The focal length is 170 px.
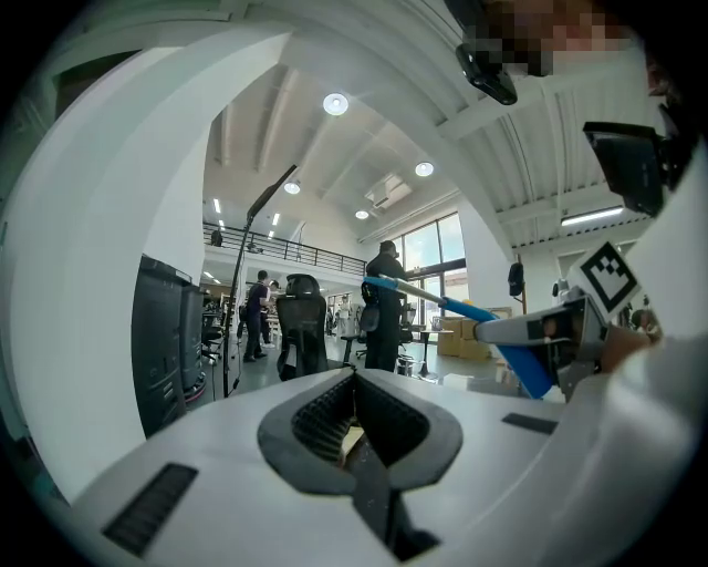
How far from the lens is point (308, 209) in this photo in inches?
247.10

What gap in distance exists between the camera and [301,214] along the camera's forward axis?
619.3 centimetres

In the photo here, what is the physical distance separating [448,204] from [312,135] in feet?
16.162

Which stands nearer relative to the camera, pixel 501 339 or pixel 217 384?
pixel 501 339

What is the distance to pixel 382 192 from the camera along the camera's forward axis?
503.4 centimetres

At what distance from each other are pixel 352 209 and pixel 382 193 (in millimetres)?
2080

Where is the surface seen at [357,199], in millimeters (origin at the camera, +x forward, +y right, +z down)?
(6263, 150, -3392)

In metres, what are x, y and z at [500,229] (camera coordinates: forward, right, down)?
(2.322, 2.589, -0.971)

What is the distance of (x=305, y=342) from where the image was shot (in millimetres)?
1139

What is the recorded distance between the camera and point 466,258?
14.212 feet

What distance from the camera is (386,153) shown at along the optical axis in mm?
4170

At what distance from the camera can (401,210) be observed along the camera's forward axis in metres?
5.789

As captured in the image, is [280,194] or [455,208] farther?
[280,194]

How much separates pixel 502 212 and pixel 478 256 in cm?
220.5

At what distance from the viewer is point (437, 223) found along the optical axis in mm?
5452

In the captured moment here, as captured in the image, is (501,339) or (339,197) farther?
(339,197)

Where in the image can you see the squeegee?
[520,356]

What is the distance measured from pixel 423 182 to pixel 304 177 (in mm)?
4261
